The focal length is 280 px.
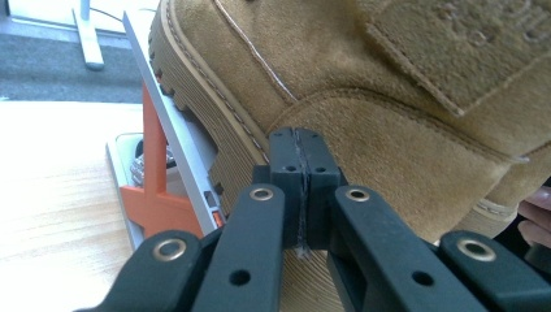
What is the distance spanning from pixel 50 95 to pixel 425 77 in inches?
52.34

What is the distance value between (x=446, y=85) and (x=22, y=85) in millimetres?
1377

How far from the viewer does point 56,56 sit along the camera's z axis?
118.0 cm

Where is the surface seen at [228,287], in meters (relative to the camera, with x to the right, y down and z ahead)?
(-0.008, 0.023, 0.049)

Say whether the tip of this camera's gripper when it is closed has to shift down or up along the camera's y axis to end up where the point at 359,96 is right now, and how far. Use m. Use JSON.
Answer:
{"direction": "up", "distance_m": 0.020}

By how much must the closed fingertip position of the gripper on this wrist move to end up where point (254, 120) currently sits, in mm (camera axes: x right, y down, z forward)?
(-15, -13, 32)

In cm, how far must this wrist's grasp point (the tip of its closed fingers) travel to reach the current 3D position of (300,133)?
0.8

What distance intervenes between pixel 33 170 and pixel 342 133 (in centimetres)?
31.0

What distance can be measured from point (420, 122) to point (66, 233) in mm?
298

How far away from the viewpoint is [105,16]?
1506 mm

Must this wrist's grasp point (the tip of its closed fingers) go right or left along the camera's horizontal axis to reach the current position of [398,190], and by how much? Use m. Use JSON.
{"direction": "right", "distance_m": 0.043}

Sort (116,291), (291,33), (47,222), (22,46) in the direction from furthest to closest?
(22,46) > (47,222) > (291,33) > (116,291)

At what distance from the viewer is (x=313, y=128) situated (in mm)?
116

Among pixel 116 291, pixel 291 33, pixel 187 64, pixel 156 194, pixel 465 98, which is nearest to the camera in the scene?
pixel 116 291

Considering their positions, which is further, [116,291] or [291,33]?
[291,33]

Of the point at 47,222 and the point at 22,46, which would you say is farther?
the point at 22,46

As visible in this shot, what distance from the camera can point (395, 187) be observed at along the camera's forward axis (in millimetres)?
109

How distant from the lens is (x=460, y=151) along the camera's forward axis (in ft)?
0.377

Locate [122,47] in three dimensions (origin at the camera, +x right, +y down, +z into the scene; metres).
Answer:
(-0.773, -0.551, 1.420)

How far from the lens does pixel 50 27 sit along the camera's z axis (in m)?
1.260

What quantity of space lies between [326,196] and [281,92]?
2.60 inches

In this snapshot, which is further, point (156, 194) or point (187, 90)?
point (156, 194)

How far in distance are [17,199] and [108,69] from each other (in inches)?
48.78

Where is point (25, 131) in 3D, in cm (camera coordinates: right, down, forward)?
(-26.2, -2.5, 29.3)

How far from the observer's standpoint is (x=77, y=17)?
1.350m

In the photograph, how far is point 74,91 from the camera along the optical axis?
1.119m

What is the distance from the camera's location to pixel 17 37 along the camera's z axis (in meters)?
1.145
